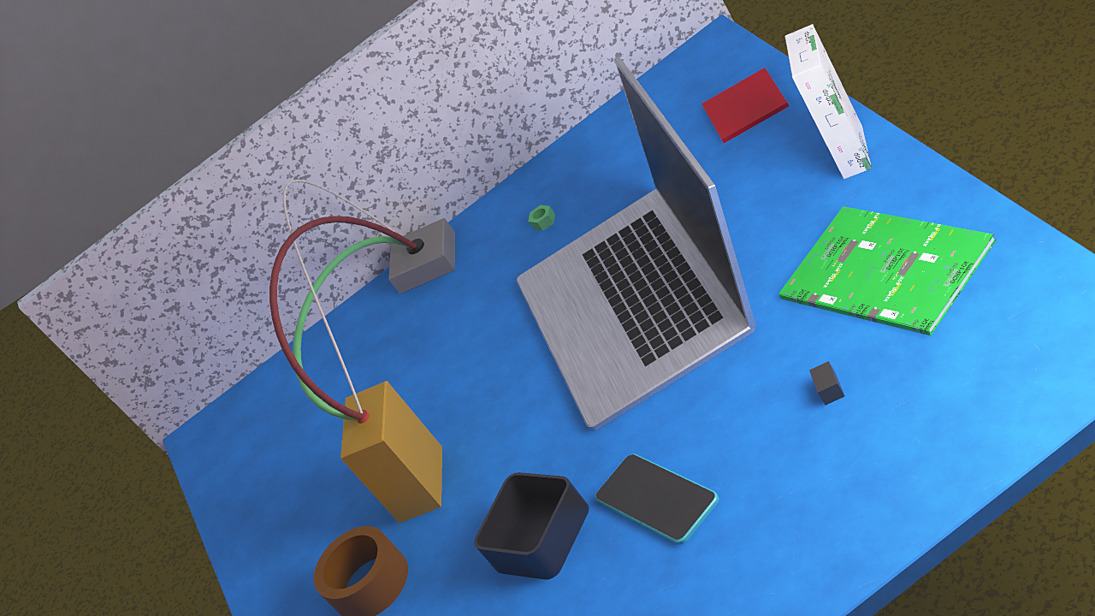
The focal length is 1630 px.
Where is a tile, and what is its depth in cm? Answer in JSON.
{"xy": [744, 105], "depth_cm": 223.9}
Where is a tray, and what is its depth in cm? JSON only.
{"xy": [532, 525], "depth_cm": 189.2}
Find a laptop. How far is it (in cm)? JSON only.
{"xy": [642, 282], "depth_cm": 207.7}
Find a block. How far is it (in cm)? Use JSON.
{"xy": [826, 383], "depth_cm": 179.1}
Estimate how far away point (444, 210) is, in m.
2.398
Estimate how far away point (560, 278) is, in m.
2.167
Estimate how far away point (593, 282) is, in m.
2.128
